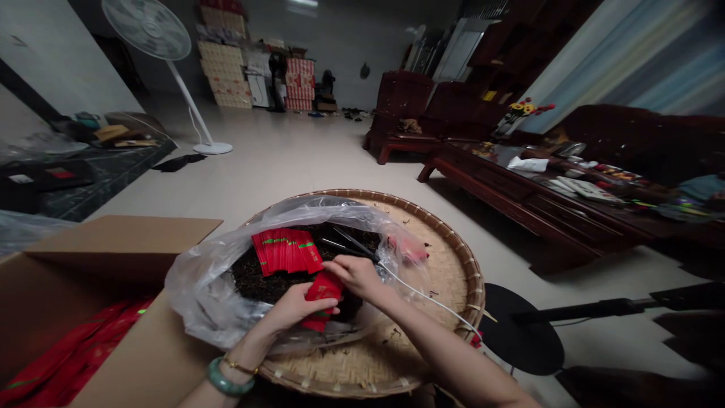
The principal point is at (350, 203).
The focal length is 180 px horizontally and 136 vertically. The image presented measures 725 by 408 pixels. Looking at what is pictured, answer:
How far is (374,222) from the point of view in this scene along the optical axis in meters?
0.45

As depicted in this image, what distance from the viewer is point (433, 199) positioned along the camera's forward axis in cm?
154.3

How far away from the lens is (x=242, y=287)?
1.153 ft

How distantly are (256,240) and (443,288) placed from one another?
50.9cm

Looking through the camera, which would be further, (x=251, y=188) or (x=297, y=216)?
(x=251, y=188)

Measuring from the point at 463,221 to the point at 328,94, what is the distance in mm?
5077

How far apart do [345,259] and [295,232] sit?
200 millimetres

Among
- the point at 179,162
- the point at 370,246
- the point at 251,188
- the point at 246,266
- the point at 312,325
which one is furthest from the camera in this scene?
the point at 179,162

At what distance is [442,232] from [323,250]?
1.363 feet

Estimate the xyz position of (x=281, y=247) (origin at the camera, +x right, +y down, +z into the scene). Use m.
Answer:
(-0.159, 0.134, 0.408)

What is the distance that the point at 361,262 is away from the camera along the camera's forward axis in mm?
310

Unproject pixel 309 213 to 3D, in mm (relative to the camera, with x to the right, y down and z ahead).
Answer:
(-91, 31, 403)

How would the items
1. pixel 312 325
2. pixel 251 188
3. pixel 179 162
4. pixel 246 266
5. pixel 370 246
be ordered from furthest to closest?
pixel 179 162, pixel 251 188, pixel 370 246, pixel 246 266, pixel 312 325

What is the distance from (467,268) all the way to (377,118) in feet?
7.33

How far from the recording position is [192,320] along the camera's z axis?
11.40 inches

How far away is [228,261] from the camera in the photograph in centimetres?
37.0

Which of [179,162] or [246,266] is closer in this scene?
[246,266]

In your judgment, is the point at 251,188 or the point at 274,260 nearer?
the point at 274,260

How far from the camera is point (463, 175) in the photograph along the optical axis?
1398mm

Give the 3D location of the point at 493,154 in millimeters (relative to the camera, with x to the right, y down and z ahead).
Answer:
(2173, -992, 2676)

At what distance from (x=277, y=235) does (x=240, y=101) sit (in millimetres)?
4369

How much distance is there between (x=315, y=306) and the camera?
0.945 feet

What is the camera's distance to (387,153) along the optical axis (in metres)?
1.97
